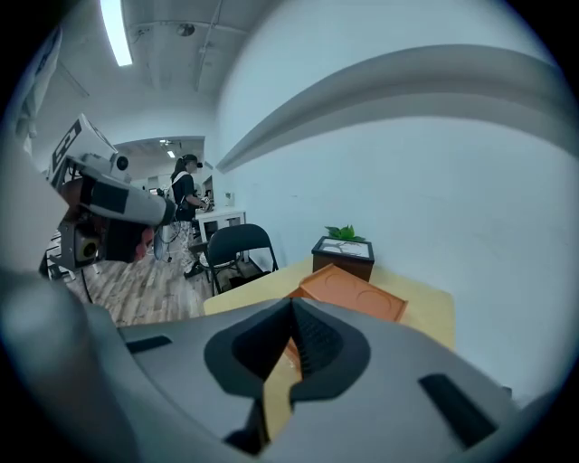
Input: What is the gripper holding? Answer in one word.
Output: Nothing
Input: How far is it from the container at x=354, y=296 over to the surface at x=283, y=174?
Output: Around 90.2 cm.
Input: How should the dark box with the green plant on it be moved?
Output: Keep it upright and move slowly
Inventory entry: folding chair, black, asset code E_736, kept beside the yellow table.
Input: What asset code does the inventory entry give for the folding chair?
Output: E_736
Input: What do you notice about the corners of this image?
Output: They are dark and rounded off
